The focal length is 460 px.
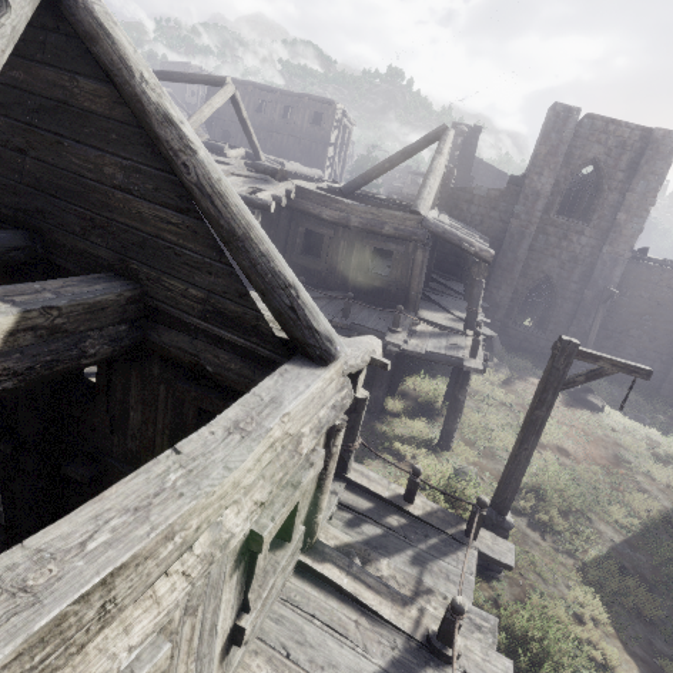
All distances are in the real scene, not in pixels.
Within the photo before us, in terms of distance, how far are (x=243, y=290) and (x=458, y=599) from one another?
434cm

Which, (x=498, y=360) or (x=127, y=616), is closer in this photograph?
(x=127, y=616)

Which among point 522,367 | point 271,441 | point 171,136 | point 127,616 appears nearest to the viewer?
point 127,616

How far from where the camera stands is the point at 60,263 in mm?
5666

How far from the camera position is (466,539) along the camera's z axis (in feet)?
25.0

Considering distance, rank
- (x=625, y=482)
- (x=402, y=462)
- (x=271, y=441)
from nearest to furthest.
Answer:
(x=271, y=441)
(x=402, y=462)
(x=625, y=482)

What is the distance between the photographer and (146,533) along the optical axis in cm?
233

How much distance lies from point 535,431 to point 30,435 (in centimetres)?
813

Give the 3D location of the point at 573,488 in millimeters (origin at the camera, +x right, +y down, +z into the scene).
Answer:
(6529, 4143, 12701)

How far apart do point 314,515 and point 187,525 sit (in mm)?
3495

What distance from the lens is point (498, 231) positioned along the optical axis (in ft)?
77.9

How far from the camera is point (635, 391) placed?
2324 cm

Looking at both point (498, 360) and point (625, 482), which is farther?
point (498, 360)

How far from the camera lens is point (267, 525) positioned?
395cm

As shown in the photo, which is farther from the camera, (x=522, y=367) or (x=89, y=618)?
(x=522, y=367)

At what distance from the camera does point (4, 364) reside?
155 inches

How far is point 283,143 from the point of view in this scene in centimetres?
3423

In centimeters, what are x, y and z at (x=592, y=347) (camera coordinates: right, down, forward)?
(1366, 51, 2434)

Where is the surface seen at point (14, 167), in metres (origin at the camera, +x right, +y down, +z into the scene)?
(-4.00, -2.11, 5.60)

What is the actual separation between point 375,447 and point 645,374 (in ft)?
20.7

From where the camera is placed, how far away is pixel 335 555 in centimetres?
635

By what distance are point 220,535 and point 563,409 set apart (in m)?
17.1

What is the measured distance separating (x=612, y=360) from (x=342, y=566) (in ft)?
17.8
